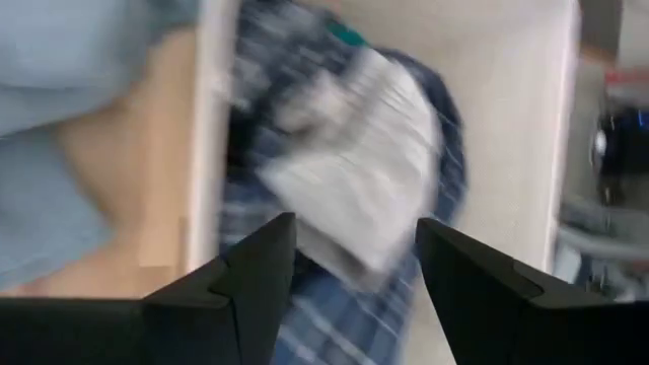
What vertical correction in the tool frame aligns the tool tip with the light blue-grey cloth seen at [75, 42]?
Up 0.067 m.

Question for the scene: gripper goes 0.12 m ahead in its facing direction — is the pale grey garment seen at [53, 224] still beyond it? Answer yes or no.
Yes.

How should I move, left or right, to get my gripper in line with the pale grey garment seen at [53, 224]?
Left.

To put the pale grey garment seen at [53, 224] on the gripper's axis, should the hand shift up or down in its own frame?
Down.

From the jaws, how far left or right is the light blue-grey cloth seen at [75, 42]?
Left 0.168 m.

